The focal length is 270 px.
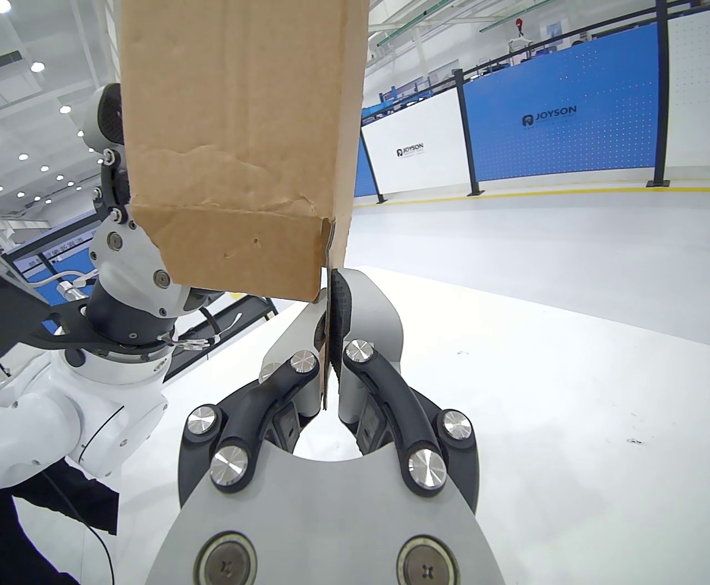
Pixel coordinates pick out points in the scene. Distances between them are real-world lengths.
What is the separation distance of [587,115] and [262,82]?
285.3 cm

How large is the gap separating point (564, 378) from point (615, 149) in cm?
265.8

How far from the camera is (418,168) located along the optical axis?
2971 millimetres

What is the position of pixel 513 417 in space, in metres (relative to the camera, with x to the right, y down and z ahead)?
(0.177, 0.130, 0.253)

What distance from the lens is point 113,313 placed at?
173mm

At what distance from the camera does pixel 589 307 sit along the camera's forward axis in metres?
1.11

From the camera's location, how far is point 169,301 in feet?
0.55

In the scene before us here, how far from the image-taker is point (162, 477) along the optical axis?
0.34m

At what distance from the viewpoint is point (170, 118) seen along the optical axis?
0.09 metres

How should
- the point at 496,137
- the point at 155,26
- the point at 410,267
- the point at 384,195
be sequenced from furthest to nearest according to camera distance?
the point at 384,195 > the point at 496,137 > the point at 410,267 > the point at 155,26

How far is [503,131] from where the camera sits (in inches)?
88.49

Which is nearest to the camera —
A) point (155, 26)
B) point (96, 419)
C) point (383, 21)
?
point (155, 26)

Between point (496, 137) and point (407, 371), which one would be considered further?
point (496, 137)

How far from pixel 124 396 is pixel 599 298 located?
165.1 centimetres

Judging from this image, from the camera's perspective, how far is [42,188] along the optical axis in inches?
176.27

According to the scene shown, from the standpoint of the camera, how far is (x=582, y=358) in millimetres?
273

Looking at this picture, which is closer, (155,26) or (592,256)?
(155,26)

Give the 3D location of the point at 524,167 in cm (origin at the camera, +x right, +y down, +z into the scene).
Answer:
(170.9, -106.6, 228.2)

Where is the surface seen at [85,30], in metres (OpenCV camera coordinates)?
(-3.477, -3.644, 3.427)

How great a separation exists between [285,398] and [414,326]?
0.37 metres

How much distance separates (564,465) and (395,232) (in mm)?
2502

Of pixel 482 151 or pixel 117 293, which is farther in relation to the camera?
pixel 482 151

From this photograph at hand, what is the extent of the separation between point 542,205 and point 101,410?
2.67 m
